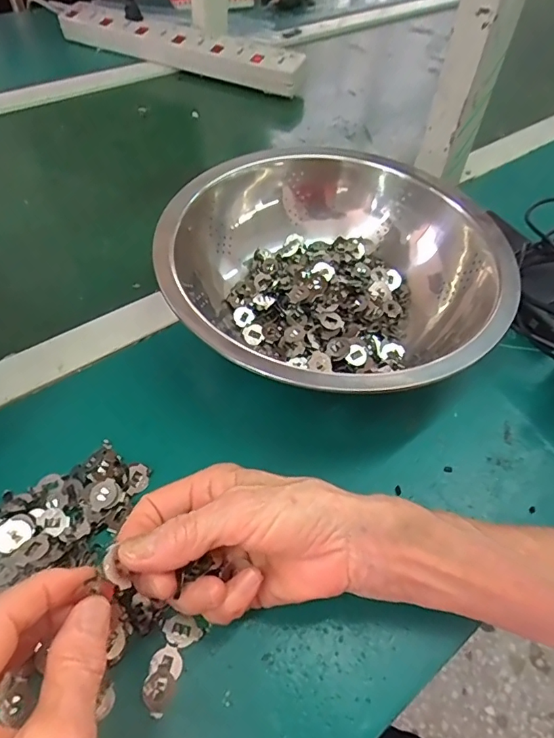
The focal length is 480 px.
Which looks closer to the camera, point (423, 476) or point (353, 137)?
point (423, 476)

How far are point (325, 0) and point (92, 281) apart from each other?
92.6 centimetres

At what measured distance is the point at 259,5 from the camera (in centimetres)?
91.9

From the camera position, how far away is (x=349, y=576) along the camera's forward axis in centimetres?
23.4

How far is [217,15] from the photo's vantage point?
0.713 meters

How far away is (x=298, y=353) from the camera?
375mm

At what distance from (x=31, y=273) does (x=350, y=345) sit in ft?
0.963

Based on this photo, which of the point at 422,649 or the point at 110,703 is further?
the point at 422,649

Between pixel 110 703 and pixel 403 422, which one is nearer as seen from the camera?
pixel 110 703

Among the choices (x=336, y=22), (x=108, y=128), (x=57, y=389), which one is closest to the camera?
(x=57, y=389)

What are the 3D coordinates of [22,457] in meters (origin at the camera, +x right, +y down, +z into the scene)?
(-0.173, 0.060, 0.330)

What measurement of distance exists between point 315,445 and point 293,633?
0.384 ft

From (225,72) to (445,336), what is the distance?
1.780 feet

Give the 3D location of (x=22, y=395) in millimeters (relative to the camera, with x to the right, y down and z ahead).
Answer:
(-185, 19, 351)

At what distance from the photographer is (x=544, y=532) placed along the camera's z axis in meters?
0.269

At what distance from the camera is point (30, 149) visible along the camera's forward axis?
0.572 metres

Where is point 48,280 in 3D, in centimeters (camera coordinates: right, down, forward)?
(-20.5, -7.9, 43.4)

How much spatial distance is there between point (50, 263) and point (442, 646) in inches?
16.94

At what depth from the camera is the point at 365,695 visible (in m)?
0.252

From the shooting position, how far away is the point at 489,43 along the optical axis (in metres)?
0.430

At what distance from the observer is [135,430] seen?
0.343m

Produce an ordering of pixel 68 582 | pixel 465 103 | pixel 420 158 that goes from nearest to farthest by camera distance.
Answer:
1. pixel 68 582
2. pixel 465 103
3. pixel 420 158

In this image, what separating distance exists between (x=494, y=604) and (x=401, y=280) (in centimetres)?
27.2
